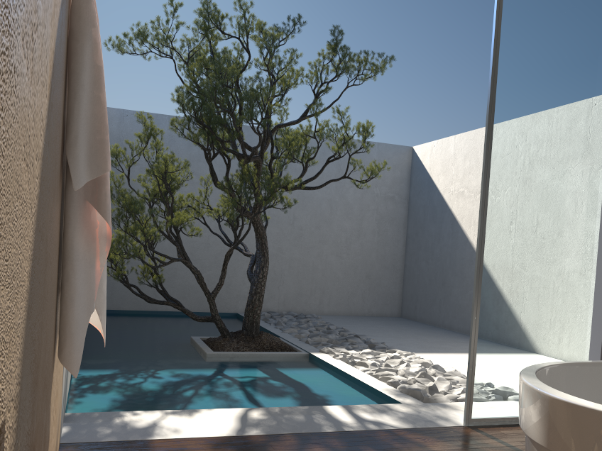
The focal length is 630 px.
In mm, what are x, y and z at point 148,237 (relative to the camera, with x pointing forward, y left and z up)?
(5373, 1293, -103)

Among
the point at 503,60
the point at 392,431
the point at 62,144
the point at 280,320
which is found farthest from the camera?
the point at 280,320

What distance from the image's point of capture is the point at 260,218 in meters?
6.40

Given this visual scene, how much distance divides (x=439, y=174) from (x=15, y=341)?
8709mm

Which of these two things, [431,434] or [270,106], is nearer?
[431,434]

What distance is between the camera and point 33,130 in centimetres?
117

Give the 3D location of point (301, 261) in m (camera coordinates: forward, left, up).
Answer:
(9.55, -0.01, -0.55)

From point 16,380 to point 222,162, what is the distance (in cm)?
827

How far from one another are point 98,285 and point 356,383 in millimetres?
3042

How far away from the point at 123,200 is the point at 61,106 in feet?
10.1

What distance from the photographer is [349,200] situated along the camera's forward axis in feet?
32.2

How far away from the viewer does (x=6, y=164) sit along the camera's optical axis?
33.0 inches

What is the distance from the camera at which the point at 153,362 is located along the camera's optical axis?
212 inches

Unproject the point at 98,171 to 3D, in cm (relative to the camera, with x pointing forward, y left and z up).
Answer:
(222, 70, 18)

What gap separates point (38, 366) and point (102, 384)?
3.18 m

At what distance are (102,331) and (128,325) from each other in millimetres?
5140

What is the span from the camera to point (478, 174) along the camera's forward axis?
8.33m

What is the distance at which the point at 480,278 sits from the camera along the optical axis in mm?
3733

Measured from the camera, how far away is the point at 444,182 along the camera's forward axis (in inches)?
360

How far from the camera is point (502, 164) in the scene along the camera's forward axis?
12.5 ft

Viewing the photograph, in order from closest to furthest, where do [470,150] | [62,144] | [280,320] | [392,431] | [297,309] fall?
1. [62,144]
2. [392,431]
3. [280,320]
4. [470,150]
5. [297,309]

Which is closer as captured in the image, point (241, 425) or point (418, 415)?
point (241, 425)

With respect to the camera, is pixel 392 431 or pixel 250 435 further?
pixel 392 431
